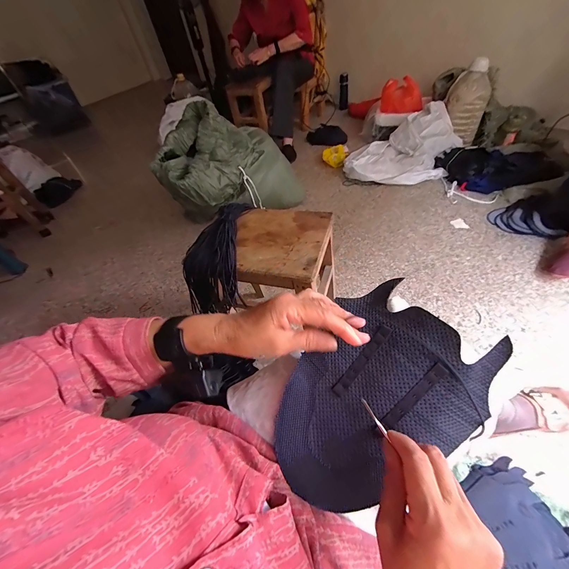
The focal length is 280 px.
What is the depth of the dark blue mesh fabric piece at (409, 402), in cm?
29.8
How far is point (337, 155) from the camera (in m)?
1.583
